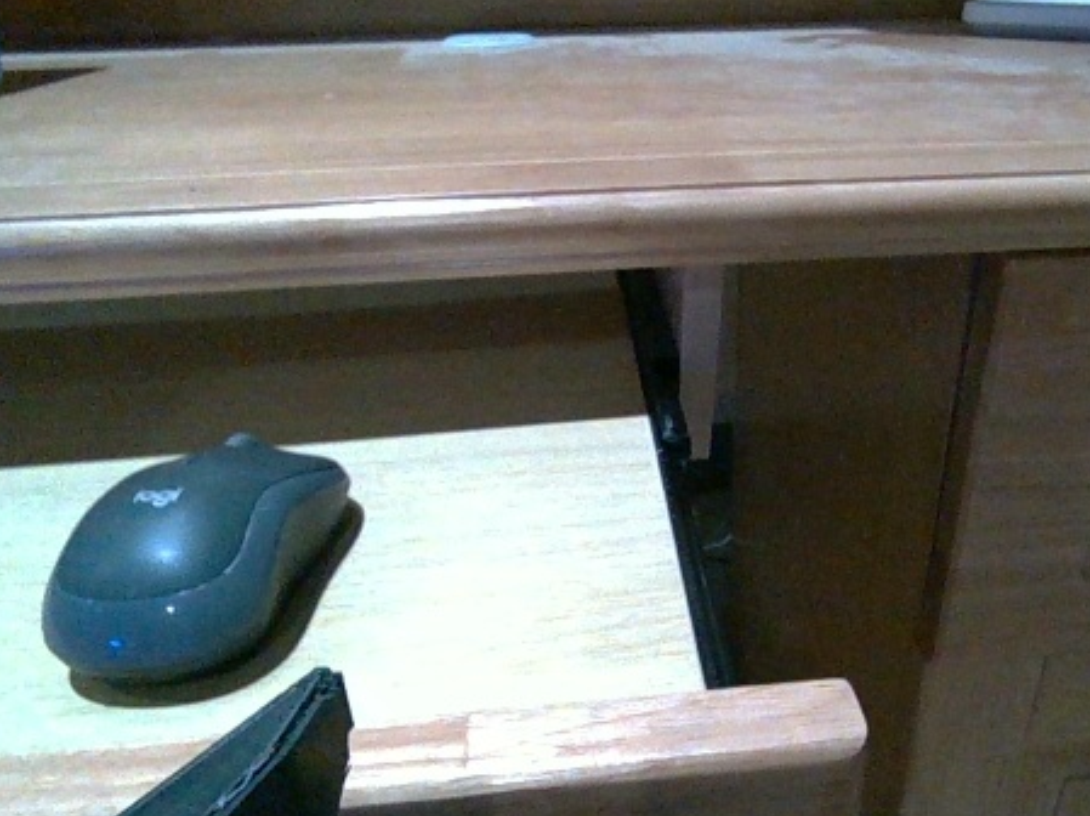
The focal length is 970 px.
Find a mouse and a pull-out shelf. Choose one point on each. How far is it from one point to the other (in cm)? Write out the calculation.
Mouse: pixel (200, 562), depth ≈ 22.1 cm
Pull-out shelf: pixel (559, 581), depth ≈ 25.5 cm
Difference across the image ≈ 7.9 cm
Depth difference = 25.5 - 22.1 = 3.4 cm
Distance = sqrt(difference across the image^2 + depth difference^2) = sqrt(7.9^2 + 3.4^2) = 8.6 cm
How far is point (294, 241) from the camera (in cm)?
30.3
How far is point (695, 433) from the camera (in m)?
0.348
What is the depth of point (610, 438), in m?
0.319
